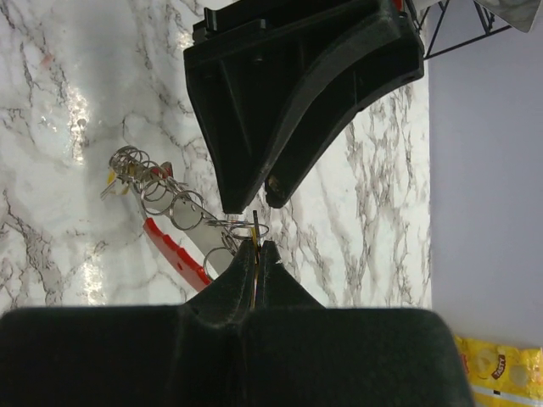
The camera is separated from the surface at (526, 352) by 531 mm.
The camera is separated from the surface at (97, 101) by 284 mm.
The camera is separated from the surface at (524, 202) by 531 mm.
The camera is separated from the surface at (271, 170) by 216 mm.
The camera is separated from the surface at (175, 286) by 329 mm.
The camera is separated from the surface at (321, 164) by 454 mm.
